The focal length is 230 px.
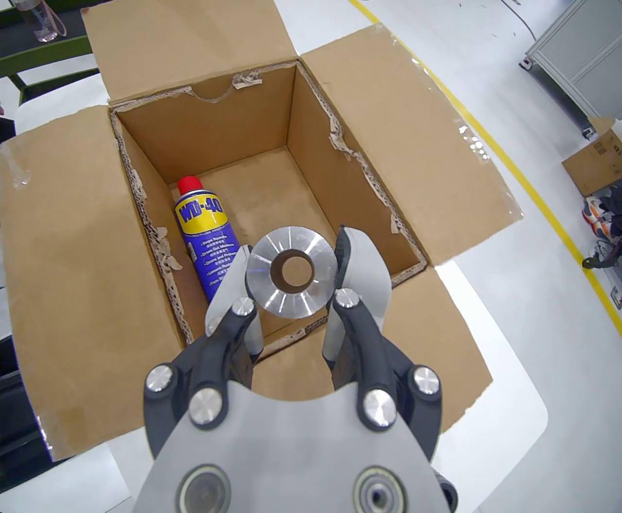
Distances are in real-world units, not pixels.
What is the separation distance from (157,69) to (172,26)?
57mm

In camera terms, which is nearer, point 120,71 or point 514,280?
point 120,71

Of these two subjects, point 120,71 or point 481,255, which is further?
point 481,255

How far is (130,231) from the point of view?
0.197 m

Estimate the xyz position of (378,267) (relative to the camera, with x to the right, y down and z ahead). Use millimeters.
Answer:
(32, 9, 99)

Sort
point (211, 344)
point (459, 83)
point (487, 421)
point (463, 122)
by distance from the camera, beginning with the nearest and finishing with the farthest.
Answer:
1. point (211, 344)
2. point (463, 122)
3. point (487, 421)
4. point (459, 83)

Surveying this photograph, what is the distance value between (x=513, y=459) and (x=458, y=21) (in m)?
3.302

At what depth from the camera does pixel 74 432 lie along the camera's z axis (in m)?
0.152

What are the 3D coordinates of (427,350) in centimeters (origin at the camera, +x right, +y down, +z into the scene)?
(11.2, 9.5, 20.3)

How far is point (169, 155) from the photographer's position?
32.4cm

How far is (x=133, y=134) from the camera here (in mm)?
268

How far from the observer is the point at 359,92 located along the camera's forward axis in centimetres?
27.0

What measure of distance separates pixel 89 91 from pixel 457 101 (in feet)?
6.786

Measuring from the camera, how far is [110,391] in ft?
0.537

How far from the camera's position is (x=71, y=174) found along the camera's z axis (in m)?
0.203

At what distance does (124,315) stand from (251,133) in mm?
305

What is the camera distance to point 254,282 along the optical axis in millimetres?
106

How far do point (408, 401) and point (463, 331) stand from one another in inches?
7.64

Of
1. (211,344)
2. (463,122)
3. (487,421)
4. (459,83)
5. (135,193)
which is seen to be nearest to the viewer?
(211,344)

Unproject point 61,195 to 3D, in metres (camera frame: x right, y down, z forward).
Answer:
(-0.217, -0.046, 0.196)

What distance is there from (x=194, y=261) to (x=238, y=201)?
0.438 ft

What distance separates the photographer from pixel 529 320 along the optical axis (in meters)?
1.085
